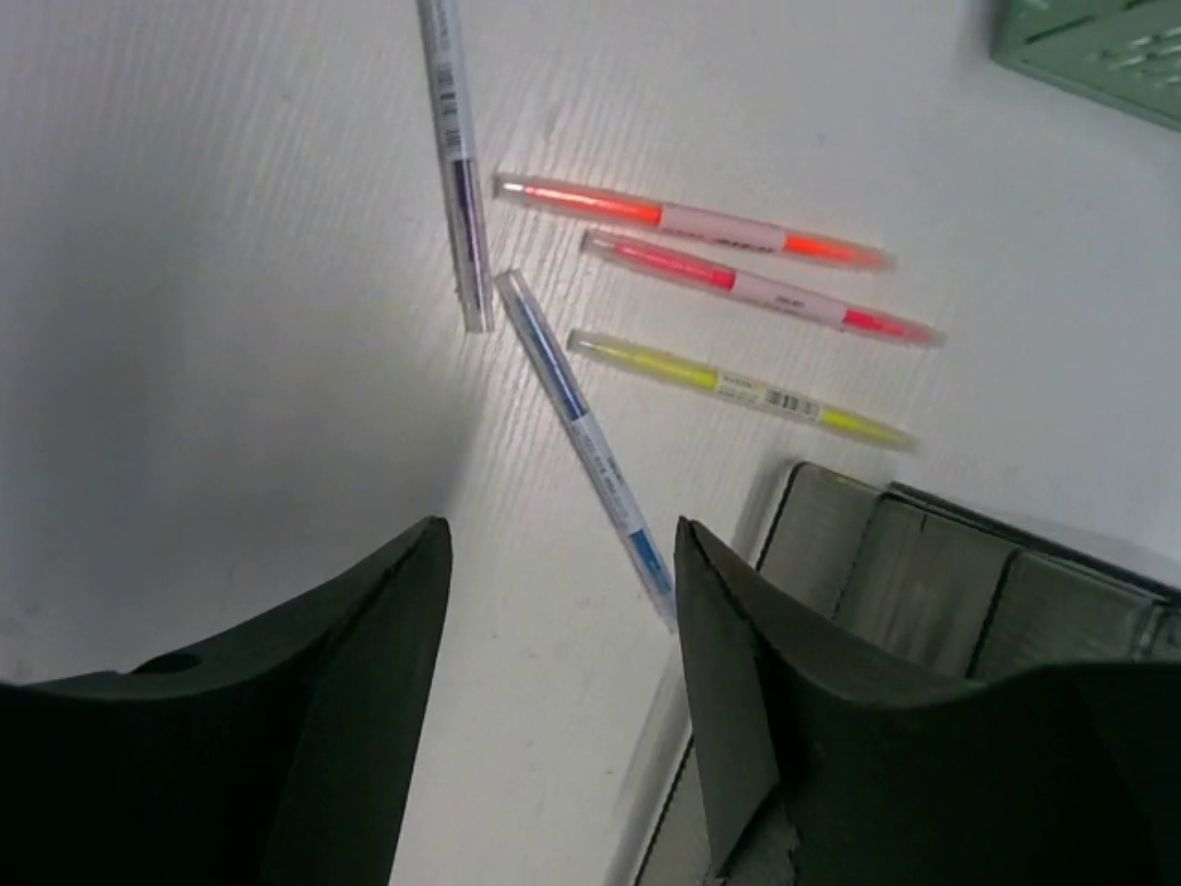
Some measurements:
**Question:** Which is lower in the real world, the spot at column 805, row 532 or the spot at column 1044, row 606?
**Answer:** the spot at column 805, row 532

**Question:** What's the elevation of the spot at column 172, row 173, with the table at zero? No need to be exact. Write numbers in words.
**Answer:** zero inches

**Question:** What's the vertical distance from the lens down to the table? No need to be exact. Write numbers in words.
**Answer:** ten inches

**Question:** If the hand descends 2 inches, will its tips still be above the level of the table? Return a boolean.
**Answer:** true

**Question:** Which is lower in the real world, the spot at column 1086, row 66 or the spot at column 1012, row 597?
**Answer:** the spot at column 1086, row 66

